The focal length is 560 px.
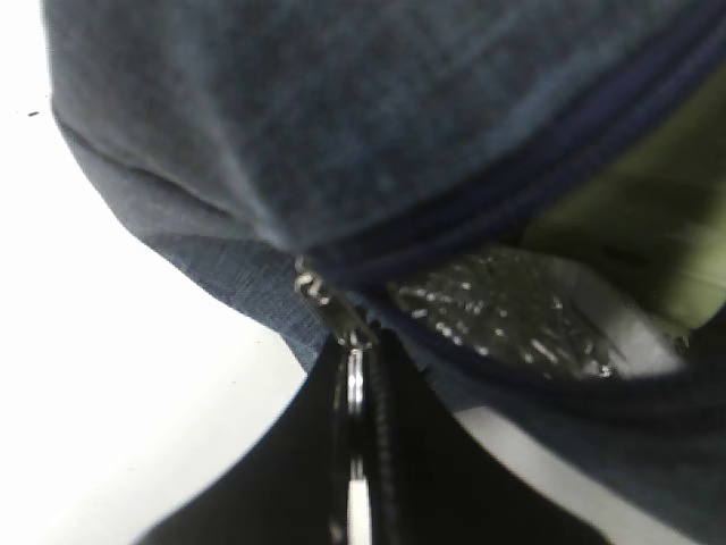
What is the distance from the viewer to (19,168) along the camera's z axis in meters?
0.303

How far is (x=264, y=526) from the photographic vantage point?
5.8cm

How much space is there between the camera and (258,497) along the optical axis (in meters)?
0.064

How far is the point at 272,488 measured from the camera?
66 mm

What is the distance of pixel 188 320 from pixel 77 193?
0.109 meters

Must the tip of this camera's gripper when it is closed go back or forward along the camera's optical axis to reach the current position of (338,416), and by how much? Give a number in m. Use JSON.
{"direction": "back", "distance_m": 0.035}

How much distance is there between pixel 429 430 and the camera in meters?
0.080

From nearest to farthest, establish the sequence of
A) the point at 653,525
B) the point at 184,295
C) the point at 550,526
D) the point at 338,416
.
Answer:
the point at 550,526
the point at 338,416
the point at 653,525
the point at 184,295

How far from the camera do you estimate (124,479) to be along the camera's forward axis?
0.194m

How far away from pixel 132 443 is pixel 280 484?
0.521 feet

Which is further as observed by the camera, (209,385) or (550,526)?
(209,385)

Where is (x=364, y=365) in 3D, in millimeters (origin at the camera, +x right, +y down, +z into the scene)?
(0, 21, 104)

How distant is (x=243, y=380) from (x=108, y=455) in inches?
2.06

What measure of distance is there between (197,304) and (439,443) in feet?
0.577

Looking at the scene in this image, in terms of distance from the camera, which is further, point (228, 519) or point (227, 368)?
point (227, 368)

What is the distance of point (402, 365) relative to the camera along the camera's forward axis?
3.94 inches

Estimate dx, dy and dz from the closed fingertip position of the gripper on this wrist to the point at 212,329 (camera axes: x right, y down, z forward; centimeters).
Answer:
(-6.0, 0.6, 10.4)

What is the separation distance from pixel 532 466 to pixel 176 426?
0.125 m

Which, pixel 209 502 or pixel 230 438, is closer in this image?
pixel 209 502

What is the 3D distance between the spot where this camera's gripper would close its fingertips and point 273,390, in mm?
97

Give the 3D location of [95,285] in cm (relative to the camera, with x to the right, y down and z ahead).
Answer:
(-11.9, 1.5, 24.7)

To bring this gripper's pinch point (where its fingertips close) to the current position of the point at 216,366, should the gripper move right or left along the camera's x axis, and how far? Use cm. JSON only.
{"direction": "left", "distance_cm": 5.6}

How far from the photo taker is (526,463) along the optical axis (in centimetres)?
18.3

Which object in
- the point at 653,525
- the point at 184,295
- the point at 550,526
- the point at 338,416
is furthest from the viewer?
the point at 184,295

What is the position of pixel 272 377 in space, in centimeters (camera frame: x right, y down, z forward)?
(-3.5, 4.8, 21.1)

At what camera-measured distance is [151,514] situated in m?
0.186
